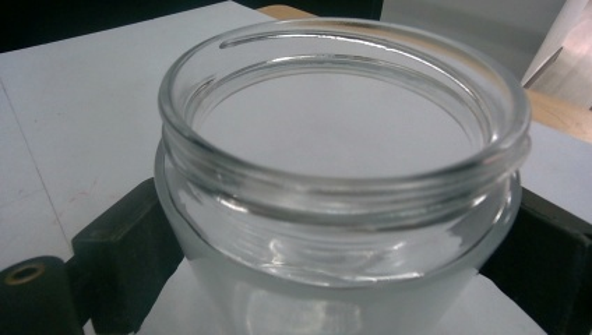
So which is further, the surface at (465,38) or the surface at (67,179)?
=> My answer is the surface at (465,38).
Depth estimate for the surface at (197,295), please. Use mm.
=> Somewhere near 136 mm.
The surface at (148,237) closer than 30 mm to the lens? (Y/N)
=> N
Check whether the distance from the camera to the surface at (122,268) exceeds 30 mm. (Y/N)
=> Y
Give the depth of the surface at (78,87) relative to the camera. Use mm.
=> 271 mm or so.
How far off is the surface at (513,275) from whoever took this picture? Use mm.
=> Estimated at 76 mm.
